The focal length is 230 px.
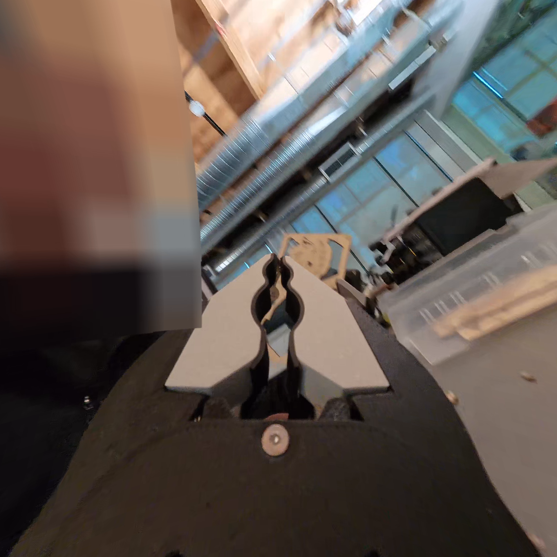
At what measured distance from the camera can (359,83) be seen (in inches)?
118.27

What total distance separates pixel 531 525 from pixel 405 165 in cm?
574.4

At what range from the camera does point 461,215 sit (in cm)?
56.3

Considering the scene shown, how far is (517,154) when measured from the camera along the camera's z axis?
3841 millimetres

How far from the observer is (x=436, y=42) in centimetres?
302.5

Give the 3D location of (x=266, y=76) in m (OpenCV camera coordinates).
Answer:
(-0.144, -2.409, 2.786)

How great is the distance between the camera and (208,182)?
9.487ft

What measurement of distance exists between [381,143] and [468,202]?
4683mm

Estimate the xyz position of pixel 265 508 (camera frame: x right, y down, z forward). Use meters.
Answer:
(-0.002, 0.040, 0.041)

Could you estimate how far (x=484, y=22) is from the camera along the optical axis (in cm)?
267.0

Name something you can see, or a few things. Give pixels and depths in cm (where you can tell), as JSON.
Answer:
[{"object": "clear plastic bin", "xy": [482, 286]}, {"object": "parts sheet", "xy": [316, 256], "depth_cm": 28.8}]

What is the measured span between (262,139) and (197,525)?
3.22 m

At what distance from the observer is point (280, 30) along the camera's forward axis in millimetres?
2475

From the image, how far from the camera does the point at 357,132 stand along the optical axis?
4347 millimetres

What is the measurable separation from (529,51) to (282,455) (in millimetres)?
6662

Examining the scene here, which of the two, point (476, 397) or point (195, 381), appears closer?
point (195, 381)

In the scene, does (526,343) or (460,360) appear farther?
(460,360)

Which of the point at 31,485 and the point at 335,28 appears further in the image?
the point at 335,28
